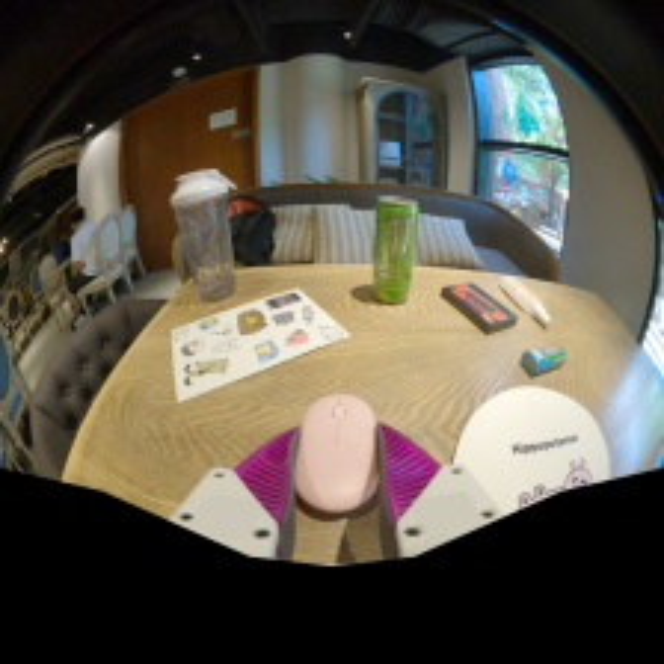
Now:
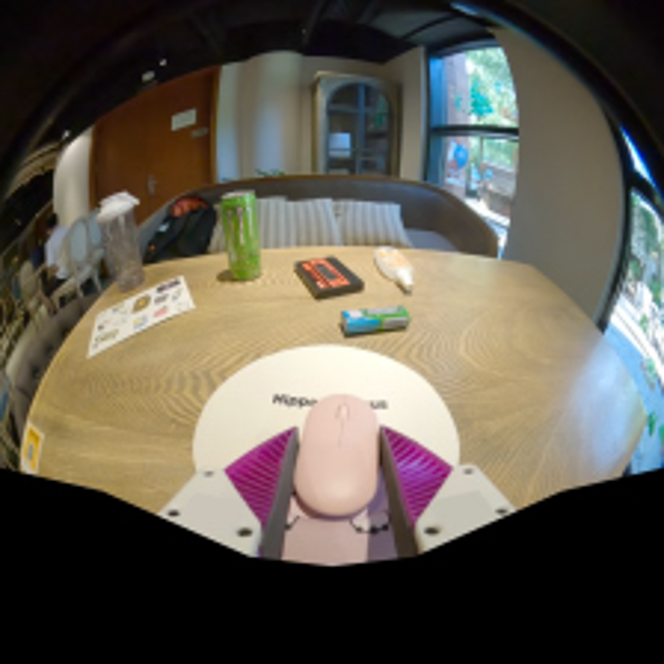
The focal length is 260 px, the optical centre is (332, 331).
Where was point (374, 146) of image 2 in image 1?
[419, 156]
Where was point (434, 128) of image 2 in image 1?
[482, 142]
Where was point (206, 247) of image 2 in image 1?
[269, 253]
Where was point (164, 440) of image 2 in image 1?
hidden
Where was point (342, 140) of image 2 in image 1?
[392, 149]
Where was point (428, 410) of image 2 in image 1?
[594, 436]
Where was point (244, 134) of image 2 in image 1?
[289, 138]
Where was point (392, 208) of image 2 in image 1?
[458, 224]
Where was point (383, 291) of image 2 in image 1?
[528, 326]
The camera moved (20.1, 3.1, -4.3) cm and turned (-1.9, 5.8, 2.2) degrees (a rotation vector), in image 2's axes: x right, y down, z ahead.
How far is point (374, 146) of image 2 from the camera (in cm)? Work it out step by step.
Same point in image 1: (419, 156)
Lens distortion: too large to triangulate
Depth ~ 224.5 cm
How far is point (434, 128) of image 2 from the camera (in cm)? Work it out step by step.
Same point in image 1: (482, 142)
Lens distortion: too large to triangulate
Depth ~ 159.3 cm
